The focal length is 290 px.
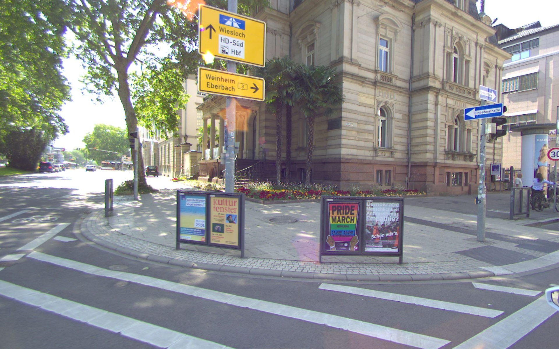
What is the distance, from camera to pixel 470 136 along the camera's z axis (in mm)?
21279

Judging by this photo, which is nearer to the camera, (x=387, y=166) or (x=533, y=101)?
(x=387, y=166)

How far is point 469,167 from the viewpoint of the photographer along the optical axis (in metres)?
21.3

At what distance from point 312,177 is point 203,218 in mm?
13402

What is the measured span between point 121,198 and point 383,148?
14915 millimetres

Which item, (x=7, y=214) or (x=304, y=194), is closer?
(x=7, y=214)

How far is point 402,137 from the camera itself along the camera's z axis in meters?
19.2

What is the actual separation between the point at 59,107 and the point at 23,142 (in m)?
19.6

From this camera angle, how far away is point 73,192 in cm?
1440

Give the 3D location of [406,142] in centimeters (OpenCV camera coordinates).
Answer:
(839, -223, 1928)

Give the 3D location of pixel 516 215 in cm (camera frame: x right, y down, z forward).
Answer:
(872, 141, 1066)

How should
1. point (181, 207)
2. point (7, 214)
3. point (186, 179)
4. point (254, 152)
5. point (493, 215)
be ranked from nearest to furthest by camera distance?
point (181, 207), point (7, 214), point (493, 215), point (254, 152), point (186, 179)

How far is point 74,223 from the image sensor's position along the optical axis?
748 centimetres

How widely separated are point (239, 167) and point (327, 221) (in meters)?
14.3

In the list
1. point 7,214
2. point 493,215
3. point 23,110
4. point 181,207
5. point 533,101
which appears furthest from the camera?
point 23,110

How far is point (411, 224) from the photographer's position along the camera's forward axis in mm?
8275

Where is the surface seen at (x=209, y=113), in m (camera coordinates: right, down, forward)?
(-5.81, -4.93, 23.14)

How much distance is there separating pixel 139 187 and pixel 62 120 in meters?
32.8

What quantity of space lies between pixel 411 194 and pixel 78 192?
18228 millimetres

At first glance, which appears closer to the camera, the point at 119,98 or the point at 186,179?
the point at 119,98

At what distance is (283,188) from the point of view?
13546 mm

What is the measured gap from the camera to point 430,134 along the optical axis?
61.4 ft

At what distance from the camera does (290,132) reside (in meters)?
20.5
